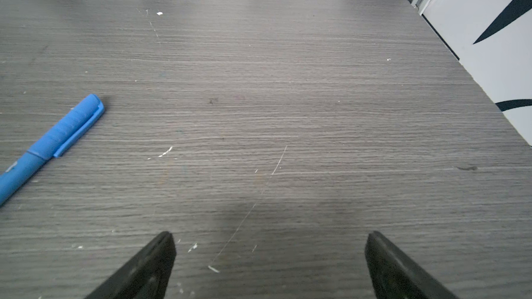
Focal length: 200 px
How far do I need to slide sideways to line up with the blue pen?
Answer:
left by 15.5 centimeters
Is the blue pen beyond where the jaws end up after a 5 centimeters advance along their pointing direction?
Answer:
yes
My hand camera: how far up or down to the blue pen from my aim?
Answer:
up by 2.0 centimeters
